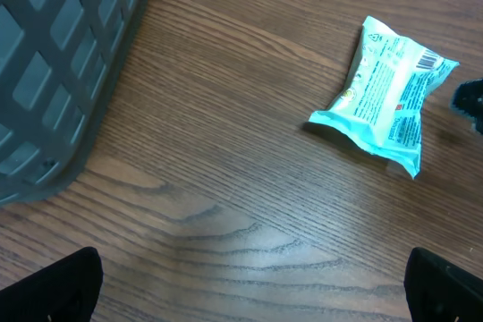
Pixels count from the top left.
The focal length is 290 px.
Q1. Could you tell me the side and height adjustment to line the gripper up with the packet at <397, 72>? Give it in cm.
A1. right: 11.8, up: 3.6

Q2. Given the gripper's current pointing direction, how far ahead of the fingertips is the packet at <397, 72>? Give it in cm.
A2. 16.6

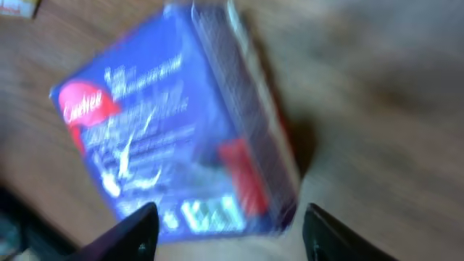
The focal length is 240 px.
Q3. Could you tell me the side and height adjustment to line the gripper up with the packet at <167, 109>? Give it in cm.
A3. left: 3.0, up: 3.3

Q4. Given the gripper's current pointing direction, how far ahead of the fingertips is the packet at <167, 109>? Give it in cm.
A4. 3.5

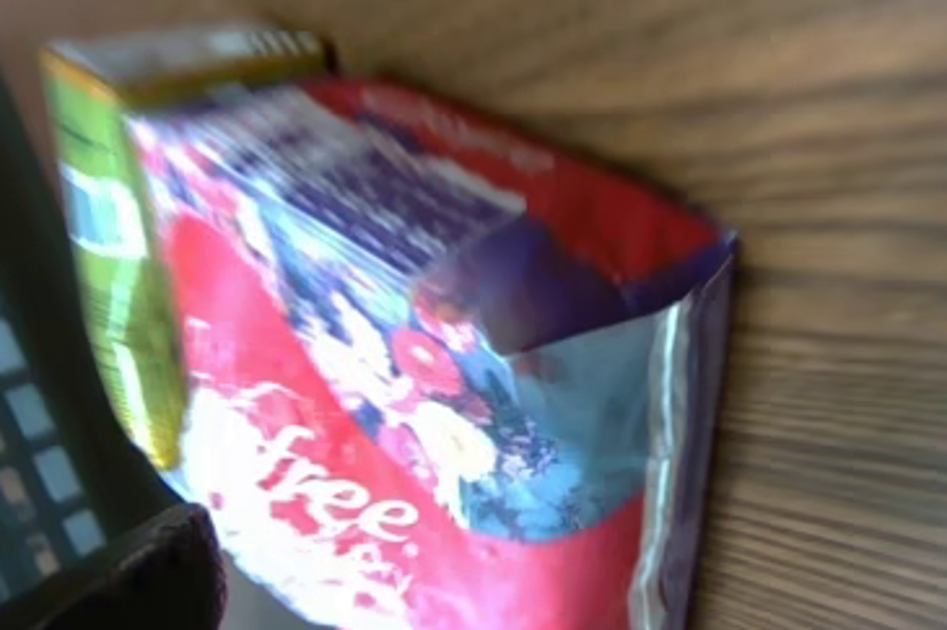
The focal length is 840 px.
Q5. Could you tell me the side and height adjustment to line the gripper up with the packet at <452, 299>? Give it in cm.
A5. left: 2.1, up: 1.3

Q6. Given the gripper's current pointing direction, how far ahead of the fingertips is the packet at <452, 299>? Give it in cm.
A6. 3.6

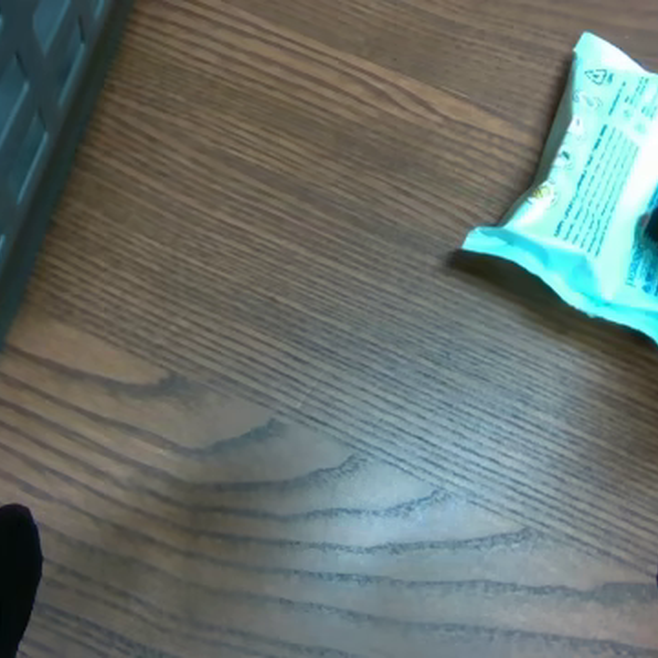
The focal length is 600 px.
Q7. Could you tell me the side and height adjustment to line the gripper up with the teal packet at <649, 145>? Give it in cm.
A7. right: 12.0, up: 3.6

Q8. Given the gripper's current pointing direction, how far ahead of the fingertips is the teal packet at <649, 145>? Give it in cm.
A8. 16.7

